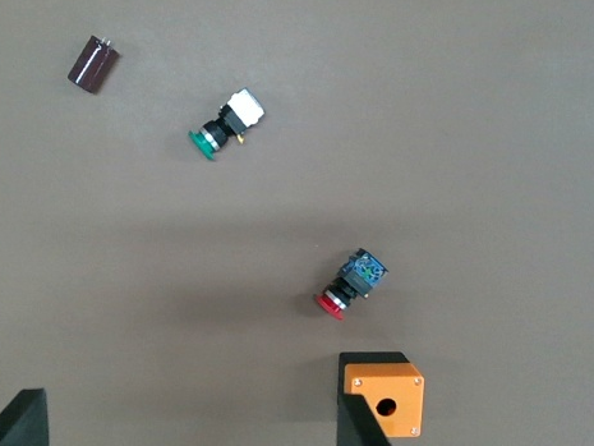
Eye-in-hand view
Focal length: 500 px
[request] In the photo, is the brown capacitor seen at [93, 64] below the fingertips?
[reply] No.
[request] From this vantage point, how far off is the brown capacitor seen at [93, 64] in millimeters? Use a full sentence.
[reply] From the lens, the brown capacitor seen at [93, 64] is about 501 mm away.
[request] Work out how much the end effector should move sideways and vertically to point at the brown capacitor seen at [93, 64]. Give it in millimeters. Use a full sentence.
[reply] Lining the jaws up with the brown capacitor seen at [93, 64] requires a translation of 124 mm left and 180 mm up.
